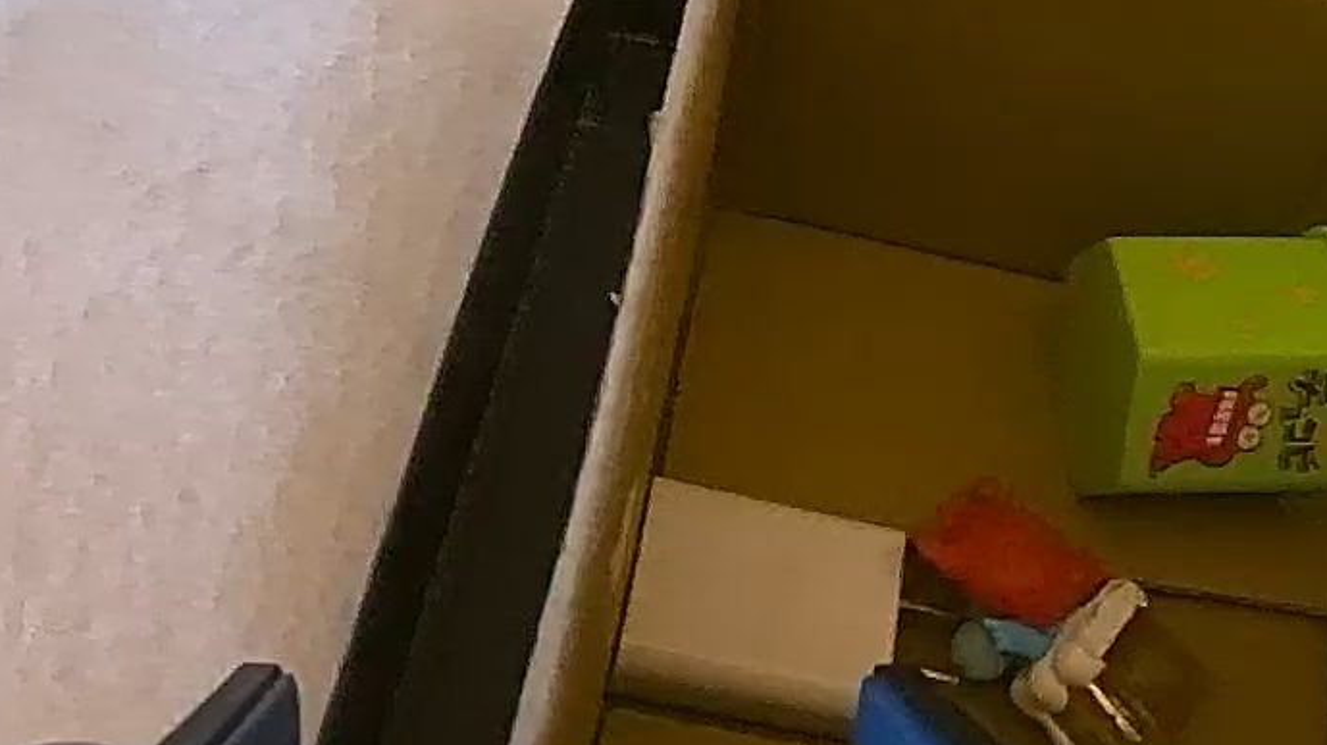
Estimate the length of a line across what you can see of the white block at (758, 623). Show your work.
True size ≈ 3.7 cm
Edges: (742, 712), (781, 504)
Size in pixels = sqrt((781 - 742)^2 + (712 - 504)^2) = 212 px
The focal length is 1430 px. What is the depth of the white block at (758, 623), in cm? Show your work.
Depth = focal length * true size / size in pixels = 1430 * 3.7 / 212 = 25.0 cm
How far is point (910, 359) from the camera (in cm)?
28.3
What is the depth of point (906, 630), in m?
0.247
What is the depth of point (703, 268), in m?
0.292
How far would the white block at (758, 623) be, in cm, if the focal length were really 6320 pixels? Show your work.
Depth = focal length * true size / size in pixels = 6320 * 3.7 / 212 = 110.3 cm
